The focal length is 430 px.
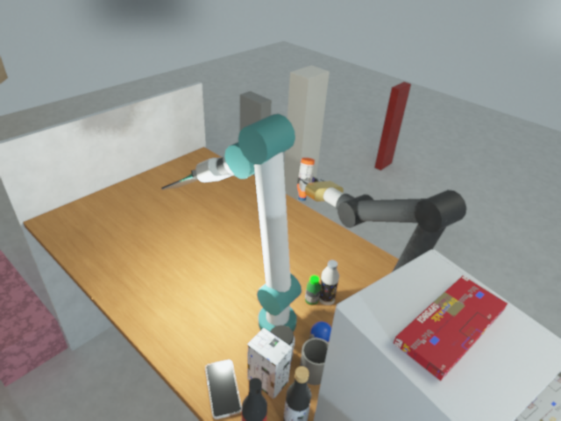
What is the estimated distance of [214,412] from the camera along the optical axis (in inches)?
43.59

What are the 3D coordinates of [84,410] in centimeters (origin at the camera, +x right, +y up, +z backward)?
(-88.8, -90.3, -194.3)

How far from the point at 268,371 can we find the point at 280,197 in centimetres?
44.5

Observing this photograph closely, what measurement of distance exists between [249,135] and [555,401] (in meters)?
0.755

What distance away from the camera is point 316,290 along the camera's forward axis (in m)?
1.374

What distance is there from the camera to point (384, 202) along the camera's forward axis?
1.222 meters

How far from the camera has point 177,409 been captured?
1.968 metres

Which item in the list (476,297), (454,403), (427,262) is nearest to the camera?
(454,403)

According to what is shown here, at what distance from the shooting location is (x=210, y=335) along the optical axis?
130.3 centimetres

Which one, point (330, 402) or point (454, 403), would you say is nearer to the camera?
point (454, 403)

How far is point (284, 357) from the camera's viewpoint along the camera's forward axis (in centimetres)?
108.2

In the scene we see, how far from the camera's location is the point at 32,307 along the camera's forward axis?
210.4cm

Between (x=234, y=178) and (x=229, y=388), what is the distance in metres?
1.046

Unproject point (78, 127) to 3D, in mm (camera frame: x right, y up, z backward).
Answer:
(-786, 322, -1669)

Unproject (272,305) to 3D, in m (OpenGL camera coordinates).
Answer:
(-0.024, -0.272, -1.225)

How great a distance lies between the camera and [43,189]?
167.7 centimetres

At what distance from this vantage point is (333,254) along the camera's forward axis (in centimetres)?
161.5

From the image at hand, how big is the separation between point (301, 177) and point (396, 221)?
0.466 m

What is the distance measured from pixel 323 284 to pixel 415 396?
688 millimetres

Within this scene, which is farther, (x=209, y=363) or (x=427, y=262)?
(x=209, y=363)

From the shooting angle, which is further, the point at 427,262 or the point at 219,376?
the point at 219,376

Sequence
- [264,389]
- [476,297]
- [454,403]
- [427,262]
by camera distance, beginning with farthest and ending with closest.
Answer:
1. [264,389]
2. [427,262]
3. [476,297]
4. [454,403]

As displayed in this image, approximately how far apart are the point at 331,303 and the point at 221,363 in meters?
0.413
